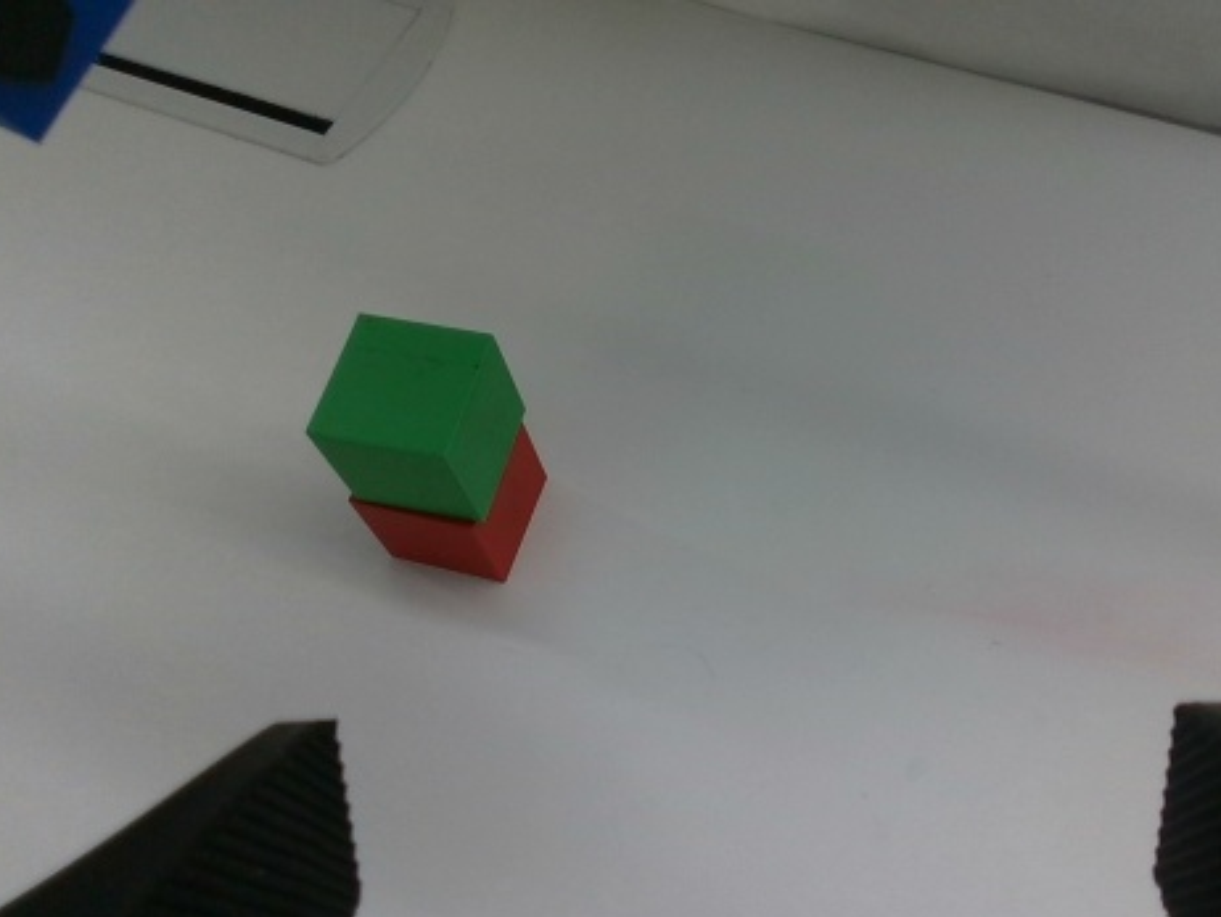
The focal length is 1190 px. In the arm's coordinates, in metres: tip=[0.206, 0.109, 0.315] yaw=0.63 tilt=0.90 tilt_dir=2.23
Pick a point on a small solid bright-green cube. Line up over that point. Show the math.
Small solid bright-green cube: at (421, 408)
Going straight down, the gripper lands: below the image
Offset right in the image: about -0.116 m
Offset up in the image: about 0.195 m
Image right, in the arm's axes = (cos(yaw), sin(yaw)) = (cos(0.63), sin(0.63)) = (0.808, 0.589)
Image up, in the arm's axes = (-sin(yaw), cos(yaw)) = (-0.589, 0.808)
Move = offset right * image right + offset up * image up = -0.116 * (0.808, 0.589) + 0.195 * (-0.589, 0.808) = (-0.209, 0.089) m
Goal = tip + move = (0.206, 0.109) + (-0.209, 0.089) = (-0.003, 0.198) m
Distance to move = sqrt((-0.209)^2 + 0.089^2) = 0.227 m
Already lined up (within 0.02 m)? 0.227 >= 0.02, so no
